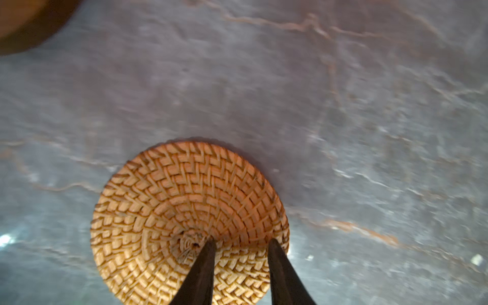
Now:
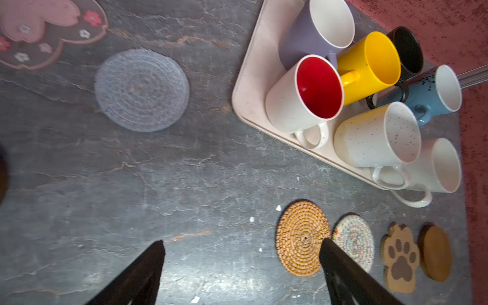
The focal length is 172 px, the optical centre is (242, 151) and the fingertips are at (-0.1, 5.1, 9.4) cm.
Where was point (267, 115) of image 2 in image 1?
out of view
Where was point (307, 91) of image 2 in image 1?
out of view
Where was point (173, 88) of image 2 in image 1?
out of view
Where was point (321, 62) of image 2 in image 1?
out of view
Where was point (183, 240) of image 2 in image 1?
[348, 234]
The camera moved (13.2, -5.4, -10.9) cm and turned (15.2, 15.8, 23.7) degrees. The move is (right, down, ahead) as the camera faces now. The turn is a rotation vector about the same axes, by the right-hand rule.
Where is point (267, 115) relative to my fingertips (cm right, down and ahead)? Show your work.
Match in image 1: out of view, so can't triangulate
Estimated depth ~ 27.9 cm
Right of the camera ~ 4.0 cm
Down from the camera ~ -5.5 cm
From the fingertips = (right, down, depth) - fingertips = (4.0, -5.5, 27.9) - (-0.1, 5.1, 9.4) = (4.1, -10.6, 18.5) cm
Between the fingers? no
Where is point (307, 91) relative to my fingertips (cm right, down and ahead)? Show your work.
Match in image 1: out of view, so can't triangulate
Estimated depth ~ 28.3 cm
Right of the camera ~ 10.7 cm
Down from the camera ~ -9.1 cm
From the fingertips = (right, down, depth) - fingertips = (10.7, -9.1, 28.3) - (-0.1, 5.1, 9.4) = (10.8, -14.2, 18.9) cm
Between the fingers? no
